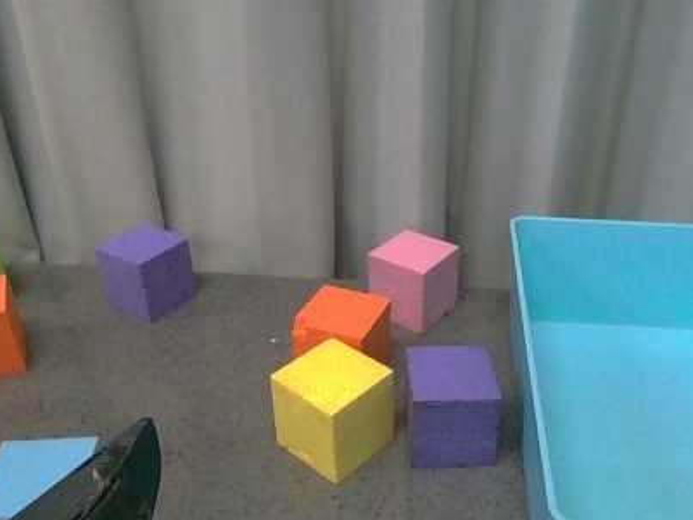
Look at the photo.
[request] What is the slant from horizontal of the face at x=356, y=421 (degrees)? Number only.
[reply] 90
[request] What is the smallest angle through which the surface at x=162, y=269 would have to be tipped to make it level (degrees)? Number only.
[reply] 88
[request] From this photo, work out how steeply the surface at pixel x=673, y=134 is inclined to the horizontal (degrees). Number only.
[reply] 90
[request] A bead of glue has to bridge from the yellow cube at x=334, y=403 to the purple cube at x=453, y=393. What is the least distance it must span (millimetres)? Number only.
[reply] 9
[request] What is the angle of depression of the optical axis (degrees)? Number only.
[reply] 29
